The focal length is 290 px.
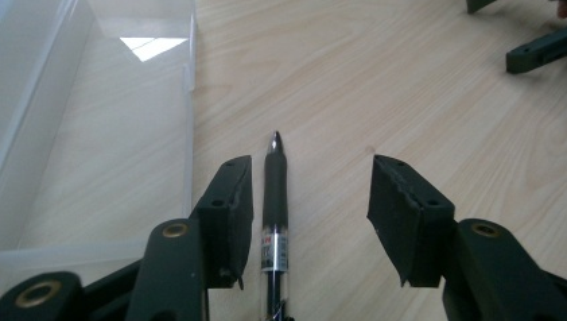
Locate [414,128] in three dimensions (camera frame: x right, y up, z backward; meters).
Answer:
(0.083, 0.020, -0.186)

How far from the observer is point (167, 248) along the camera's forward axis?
6.2cm

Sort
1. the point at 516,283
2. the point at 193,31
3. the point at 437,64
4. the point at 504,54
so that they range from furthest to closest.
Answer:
the point at 504,54
the point at 437,64
the point at 193,31
the point at 516,283

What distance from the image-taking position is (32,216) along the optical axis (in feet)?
0.42

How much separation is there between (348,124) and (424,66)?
94 millimetres

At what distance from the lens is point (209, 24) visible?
212mm

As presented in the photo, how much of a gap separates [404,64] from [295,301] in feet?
0.61

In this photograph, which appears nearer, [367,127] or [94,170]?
[94,170]

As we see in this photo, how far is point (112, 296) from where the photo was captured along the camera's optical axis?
2.48 inches

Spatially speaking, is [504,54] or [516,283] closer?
[516,283]

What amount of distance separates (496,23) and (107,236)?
1.152 ft

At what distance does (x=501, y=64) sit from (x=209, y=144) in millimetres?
244

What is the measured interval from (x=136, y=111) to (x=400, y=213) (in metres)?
0.15

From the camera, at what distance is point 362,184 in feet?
0.52

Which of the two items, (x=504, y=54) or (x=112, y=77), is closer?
(x=112, y=77)

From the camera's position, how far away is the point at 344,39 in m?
0.23

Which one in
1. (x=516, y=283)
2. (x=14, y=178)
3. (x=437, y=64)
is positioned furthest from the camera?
(x=437, y=64)

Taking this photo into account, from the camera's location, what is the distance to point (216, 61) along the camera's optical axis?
0.19m

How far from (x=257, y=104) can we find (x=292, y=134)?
0.03m

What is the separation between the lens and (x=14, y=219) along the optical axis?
12.6cm

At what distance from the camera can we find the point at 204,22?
0.21 meters

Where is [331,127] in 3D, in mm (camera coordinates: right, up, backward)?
(29, 20, -177)

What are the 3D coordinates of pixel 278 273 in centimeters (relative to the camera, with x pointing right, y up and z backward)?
(-0.2, -4.7, -12.1)
